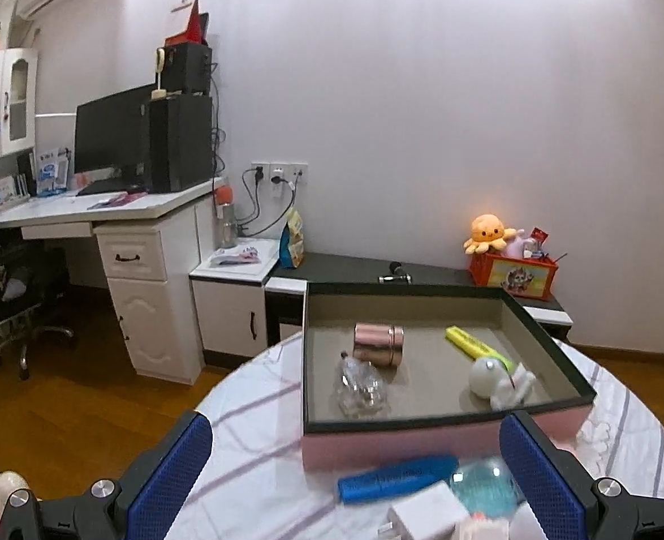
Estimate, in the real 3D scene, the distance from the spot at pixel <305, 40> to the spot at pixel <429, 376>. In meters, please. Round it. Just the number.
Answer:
1.36
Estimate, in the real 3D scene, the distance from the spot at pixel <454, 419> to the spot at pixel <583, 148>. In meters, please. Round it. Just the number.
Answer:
1.50
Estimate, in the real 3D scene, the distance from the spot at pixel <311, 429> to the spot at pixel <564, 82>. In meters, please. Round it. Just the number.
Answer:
1.59
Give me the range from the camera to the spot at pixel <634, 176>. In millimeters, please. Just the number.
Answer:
1135
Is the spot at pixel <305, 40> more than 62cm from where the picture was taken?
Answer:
Yes.
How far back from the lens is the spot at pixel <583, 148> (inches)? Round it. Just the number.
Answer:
46
